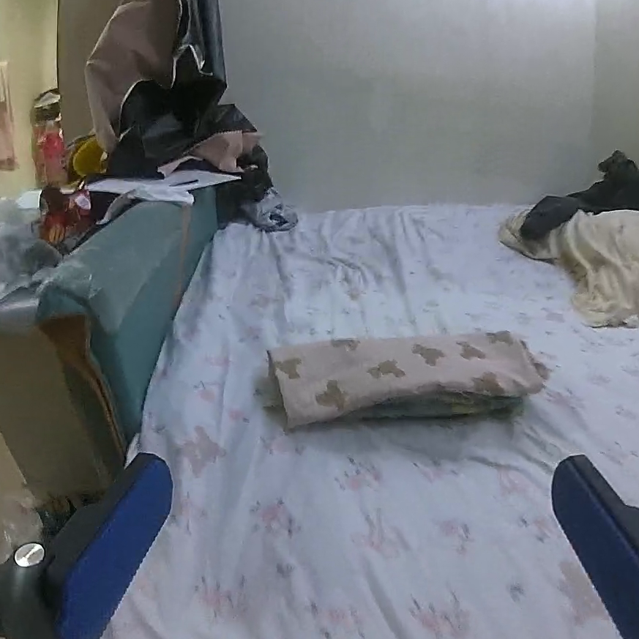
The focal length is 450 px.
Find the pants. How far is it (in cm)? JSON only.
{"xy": [402, 380], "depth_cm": 52.6}
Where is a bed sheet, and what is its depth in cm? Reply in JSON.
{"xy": [359, 577], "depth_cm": 35.9}
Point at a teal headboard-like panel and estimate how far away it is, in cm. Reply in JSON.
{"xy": [132, 291], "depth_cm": 49.6}
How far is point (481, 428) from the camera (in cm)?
54.7
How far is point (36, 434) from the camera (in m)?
0.673
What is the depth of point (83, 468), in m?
0.704
